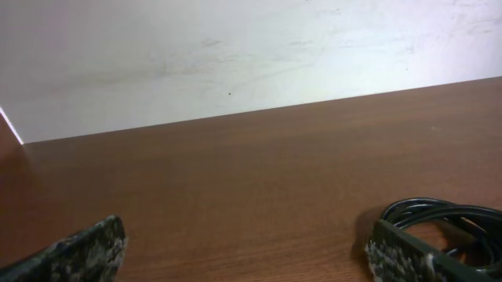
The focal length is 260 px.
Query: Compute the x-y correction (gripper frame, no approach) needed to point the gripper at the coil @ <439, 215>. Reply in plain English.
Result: It's 20.1 centimeters to the right and 11.7 centimeters down in the gripper's frame.
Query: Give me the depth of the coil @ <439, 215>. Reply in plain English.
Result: The depth is 26.9 centimeters.
